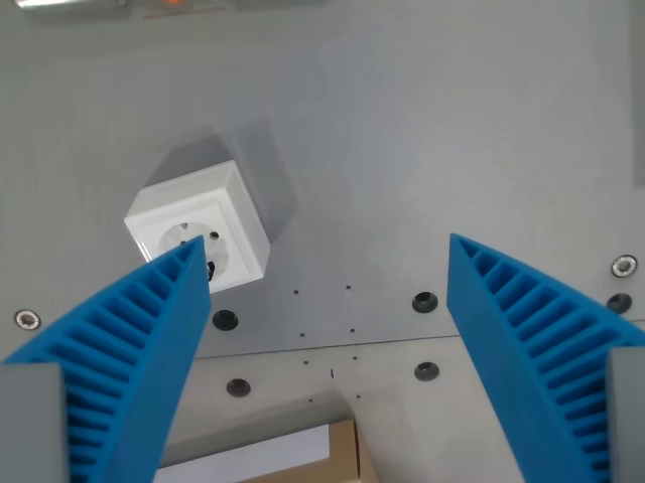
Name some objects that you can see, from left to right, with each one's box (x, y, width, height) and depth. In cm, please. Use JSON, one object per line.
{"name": "silver metal object", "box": [14, 310, 27, 20], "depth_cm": 42.5}
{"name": "white power socket", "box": [125, 161, 145, 132], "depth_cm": 33.7}
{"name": "silver metal object", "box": [612, 255, 26, 23], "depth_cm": 41.6}

